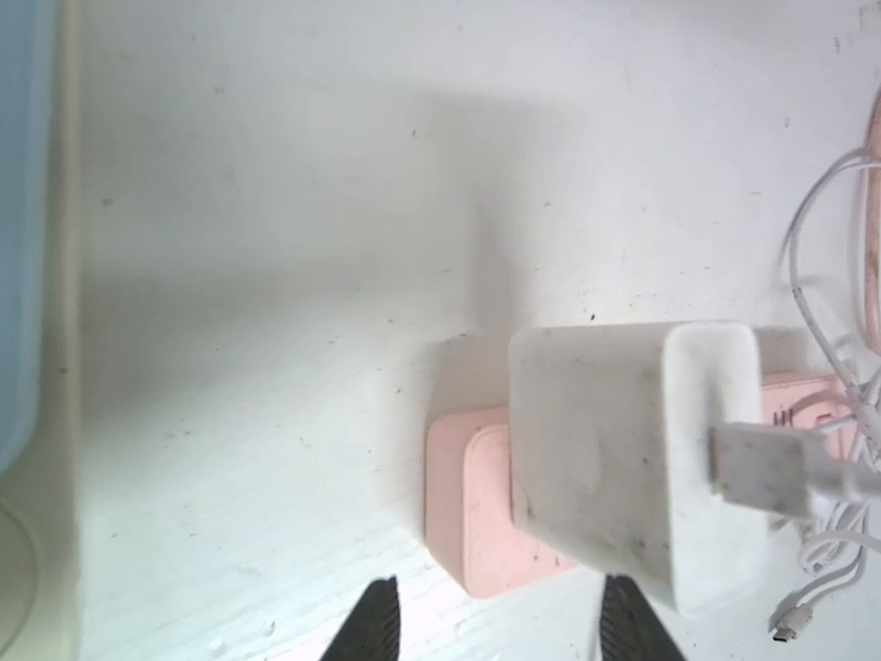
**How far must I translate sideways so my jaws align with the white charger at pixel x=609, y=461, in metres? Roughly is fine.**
For the white charger at pixel x=609, y=461: 0.02 m to the right.

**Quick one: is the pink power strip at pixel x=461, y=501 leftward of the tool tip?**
Yes

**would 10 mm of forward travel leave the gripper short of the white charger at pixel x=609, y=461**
Yes

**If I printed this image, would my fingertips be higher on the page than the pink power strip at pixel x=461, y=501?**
No.

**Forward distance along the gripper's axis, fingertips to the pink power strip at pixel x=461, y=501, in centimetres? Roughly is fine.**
4 cm forward.

